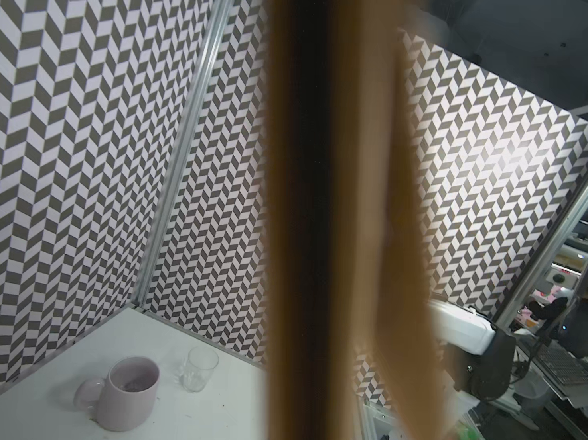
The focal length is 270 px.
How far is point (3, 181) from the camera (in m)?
0.368
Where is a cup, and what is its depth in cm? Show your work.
Location: (118, 396)
Endpoints: (108, 372), (139, 424)
Span in the image = sqrt((139 - 108)^2 + (424 - 372)^2) = 61 px
True span: about 11.0 cm
Depth = focal length * true span / span in the image = 270 * 11.0 / 61 = 48.7 cm
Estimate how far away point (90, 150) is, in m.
0.477
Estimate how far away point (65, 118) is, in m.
0.413
